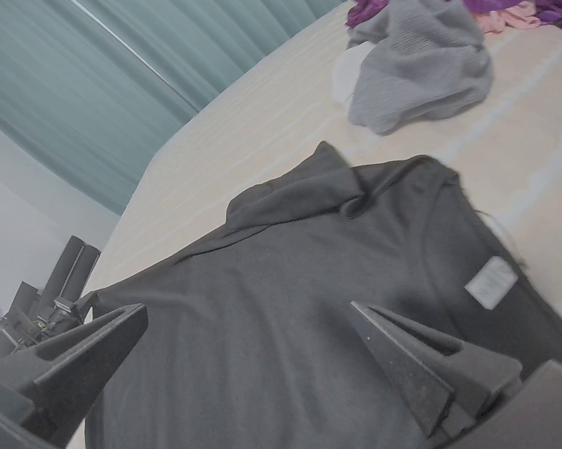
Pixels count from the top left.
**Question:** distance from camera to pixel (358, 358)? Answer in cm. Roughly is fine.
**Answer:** 14cm.

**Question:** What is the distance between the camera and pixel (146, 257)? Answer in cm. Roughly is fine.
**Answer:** 42cm.

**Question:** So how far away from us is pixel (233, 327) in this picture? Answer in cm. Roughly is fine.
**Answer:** 20cm.

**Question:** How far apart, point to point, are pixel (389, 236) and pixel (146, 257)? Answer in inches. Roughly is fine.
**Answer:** 18in.

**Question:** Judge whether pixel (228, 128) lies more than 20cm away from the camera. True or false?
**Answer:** True.

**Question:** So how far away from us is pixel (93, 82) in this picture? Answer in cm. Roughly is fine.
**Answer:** 98cm.

